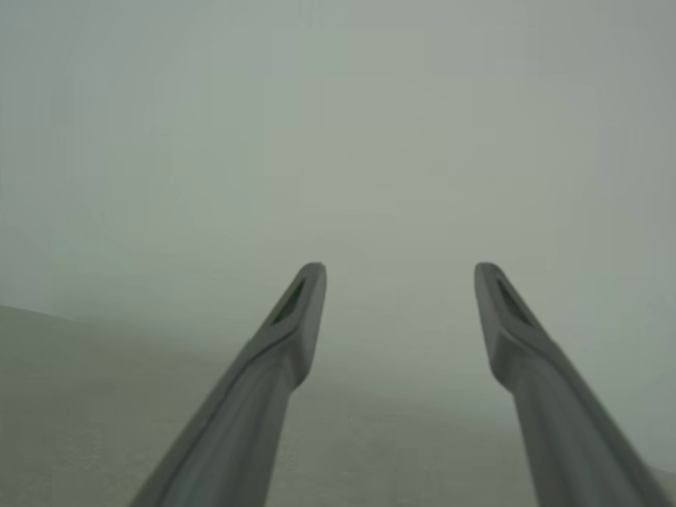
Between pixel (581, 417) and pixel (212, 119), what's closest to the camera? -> pixel (581, 417)
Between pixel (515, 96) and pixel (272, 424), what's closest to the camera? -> pixel (272, 424)
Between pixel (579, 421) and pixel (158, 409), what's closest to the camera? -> pixel (579, 421)
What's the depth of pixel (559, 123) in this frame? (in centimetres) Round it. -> 46
